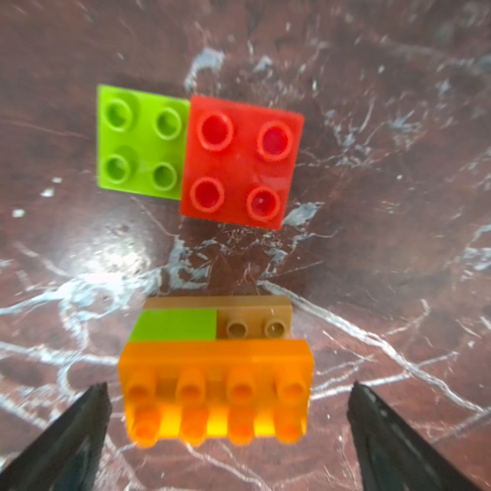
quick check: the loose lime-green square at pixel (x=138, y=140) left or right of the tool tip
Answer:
For the loose lime-green square at pixel (x=138, y=140), it's left.
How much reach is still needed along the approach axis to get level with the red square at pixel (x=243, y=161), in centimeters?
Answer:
About 1.7 cm, forward only.
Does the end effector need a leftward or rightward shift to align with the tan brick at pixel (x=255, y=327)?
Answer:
Right, judging by the image.
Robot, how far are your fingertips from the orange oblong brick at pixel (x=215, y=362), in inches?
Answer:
About 0.6 in from the orange oblong brick at pixel (x=215, y=362).
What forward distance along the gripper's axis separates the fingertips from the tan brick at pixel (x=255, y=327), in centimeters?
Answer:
2.5 cm ahead.
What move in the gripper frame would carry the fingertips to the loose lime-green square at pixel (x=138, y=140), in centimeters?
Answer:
Measured from the fingertips in gripper coordinates, the loose lime-green square at pixel (x=138, y=140) lies 3.1 cm left, 7.4 cm up and 3.6 cm forward.
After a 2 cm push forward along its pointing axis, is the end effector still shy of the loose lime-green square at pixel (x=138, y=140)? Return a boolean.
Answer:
true
